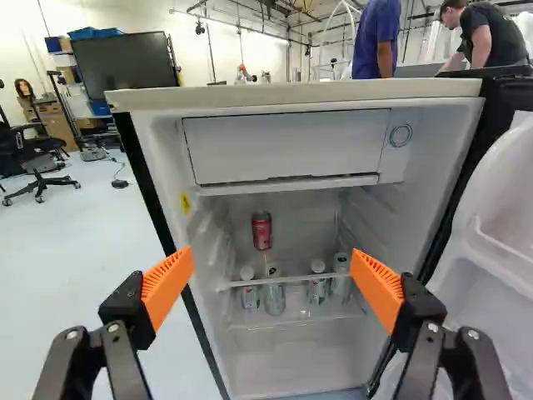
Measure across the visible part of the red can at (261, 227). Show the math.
Real span ~ 11.2 cm
Edges: (261, 212), (261, 251)
Apparent span = 251 - 212 = 39 px
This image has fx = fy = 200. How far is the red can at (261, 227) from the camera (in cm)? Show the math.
Depth = focal length * real span / apparent span = 200 * 11.2 / 39 = 57.4 cm
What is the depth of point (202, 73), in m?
6.017
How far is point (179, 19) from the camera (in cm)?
485.4
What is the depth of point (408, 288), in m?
0.121
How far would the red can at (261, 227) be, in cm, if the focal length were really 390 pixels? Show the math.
Depth = focal length * real span / apparent span = 390 * 11.2 / 39 = 112.0 cm
